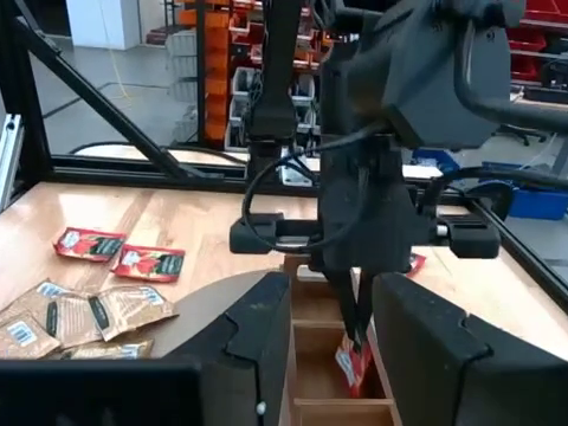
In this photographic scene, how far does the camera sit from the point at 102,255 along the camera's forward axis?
460 mm

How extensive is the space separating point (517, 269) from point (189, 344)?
0.562m

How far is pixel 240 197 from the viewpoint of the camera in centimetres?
63.3

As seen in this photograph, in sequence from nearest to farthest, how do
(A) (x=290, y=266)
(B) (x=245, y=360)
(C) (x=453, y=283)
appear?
1. (B) (x=245, y=360)
2. (A) (x=290, y=266)
3. (C) (x=453, y=283)

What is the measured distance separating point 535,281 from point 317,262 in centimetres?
37.9

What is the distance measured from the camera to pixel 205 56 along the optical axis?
7.876 ft

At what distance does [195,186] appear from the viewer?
0.633 meters

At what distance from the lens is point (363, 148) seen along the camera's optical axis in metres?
0.243

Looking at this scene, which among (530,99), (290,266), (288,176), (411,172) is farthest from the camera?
(530,99)

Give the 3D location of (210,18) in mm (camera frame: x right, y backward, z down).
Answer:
(-436, -2260, -1150)

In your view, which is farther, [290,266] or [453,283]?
[453,283]

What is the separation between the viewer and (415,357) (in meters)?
0.075

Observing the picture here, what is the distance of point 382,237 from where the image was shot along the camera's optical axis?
9.07 inches

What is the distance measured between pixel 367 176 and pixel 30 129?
555 millimetres

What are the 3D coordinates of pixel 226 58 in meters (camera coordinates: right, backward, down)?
(-0.340, -2.276, -0.917)

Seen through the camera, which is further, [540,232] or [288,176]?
[540,232]

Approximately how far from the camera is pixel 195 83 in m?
2.561

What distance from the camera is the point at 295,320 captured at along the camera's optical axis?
33.1 centimetres

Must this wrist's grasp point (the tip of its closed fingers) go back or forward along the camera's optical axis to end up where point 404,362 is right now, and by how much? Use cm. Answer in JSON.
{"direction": "back", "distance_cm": 2.8}

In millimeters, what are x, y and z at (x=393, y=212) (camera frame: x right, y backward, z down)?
(65, -225, 0)

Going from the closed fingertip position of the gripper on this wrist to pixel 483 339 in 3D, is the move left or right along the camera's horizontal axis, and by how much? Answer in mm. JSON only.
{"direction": "right", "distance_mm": 21}

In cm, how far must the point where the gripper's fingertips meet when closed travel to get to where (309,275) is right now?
29.2

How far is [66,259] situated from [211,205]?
216 mm

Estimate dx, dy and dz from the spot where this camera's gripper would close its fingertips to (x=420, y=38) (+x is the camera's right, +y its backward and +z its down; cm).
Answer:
(4.8, -6.1, -9.8)

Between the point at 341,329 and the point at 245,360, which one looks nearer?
the point at 245,360

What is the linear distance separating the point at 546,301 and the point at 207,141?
2.468m

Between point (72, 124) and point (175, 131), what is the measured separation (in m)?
0.968
